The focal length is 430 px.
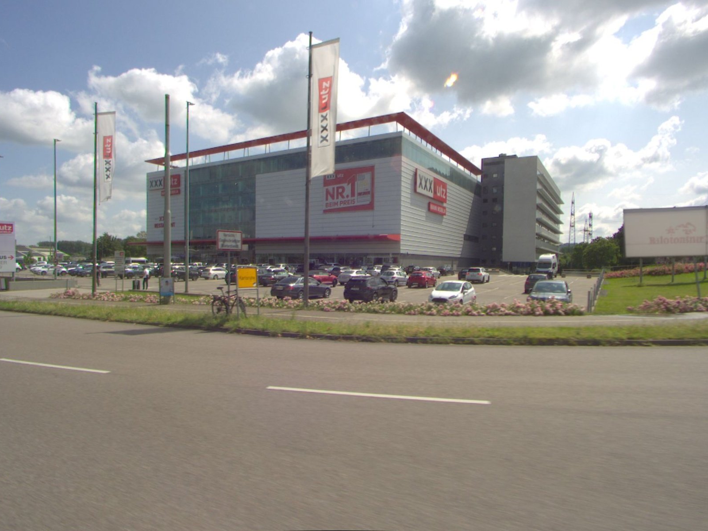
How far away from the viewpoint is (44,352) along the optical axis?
27.1 feet

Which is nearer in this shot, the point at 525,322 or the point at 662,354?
the point at 662,354

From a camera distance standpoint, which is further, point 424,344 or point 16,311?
point 16,311

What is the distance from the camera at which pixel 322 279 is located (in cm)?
3846

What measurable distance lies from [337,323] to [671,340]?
7.57 meters

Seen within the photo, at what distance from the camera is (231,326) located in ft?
40.6

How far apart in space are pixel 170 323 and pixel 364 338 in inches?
273

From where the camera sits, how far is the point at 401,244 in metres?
79.7

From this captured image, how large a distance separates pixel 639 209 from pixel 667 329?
41.5 m

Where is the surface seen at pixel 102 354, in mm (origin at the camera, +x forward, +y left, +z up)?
(8107, 4823, -1648)

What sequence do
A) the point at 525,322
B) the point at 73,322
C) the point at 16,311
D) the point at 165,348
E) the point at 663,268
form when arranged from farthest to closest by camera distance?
1. the point at 663,268
2. the point at 16,311
3. the point at 73,322
4. the point at 525,322
5. the point at 165,348

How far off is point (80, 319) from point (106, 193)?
13239mm

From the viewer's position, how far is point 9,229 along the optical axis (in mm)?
36304

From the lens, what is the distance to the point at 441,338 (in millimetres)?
10063

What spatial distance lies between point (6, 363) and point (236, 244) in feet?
24.4

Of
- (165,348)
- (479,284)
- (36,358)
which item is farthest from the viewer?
(479,284)

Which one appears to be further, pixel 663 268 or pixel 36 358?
pixel 663 268

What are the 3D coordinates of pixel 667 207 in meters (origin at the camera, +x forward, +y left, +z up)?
(43.53, -30.28, 5.39)

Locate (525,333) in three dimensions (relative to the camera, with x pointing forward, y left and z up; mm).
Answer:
(9743, -3763, -1452)

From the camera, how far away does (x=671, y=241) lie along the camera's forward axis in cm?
4334

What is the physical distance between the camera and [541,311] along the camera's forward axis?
14148 millimetres

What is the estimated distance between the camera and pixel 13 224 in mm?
36523

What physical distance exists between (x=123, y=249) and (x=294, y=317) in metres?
25.1
